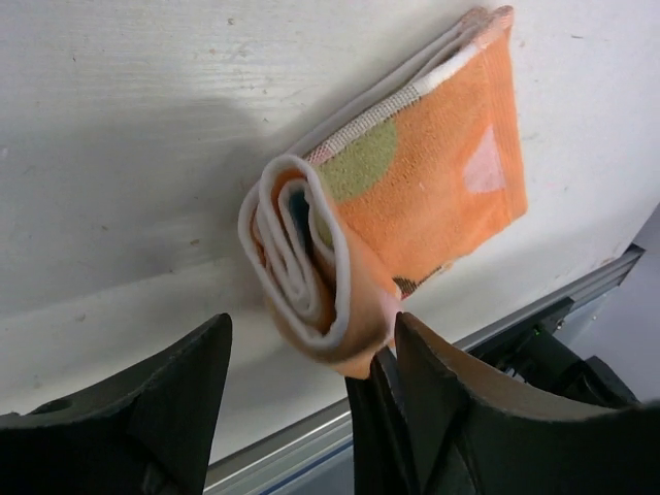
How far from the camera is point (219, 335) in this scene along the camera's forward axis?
0.410 ft

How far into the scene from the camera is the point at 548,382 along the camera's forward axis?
44.5 cm

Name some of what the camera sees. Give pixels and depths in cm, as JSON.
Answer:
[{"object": "towel", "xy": [433, 197], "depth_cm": 19.4}]

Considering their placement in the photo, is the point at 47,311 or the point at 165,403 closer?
the point at 165,403

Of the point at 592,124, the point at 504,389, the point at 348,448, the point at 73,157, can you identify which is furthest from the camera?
the point at 348,448

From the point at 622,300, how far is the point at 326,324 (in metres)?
0.711

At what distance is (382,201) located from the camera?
0.178 m

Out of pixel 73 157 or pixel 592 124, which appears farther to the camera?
pixel 592 124

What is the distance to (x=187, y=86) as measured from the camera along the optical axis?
4.86 inches

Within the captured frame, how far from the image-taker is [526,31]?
0.192 metres

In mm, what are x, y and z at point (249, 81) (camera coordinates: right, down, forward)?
(-29, -56, 133)

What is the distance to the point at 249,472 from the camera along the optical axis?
0.988ft

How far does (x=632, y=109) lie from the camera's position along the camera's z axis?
311mm

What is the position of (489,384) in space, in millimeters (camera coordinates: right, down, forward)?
(31, 27, 81)

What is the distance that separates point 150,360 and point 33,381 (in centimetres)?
9.4

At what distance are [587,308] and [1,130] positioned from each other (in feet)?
2.360

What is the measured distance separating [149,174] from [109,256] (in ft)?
0.112

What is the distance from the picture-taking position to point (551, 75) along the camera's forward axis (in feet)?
0.740
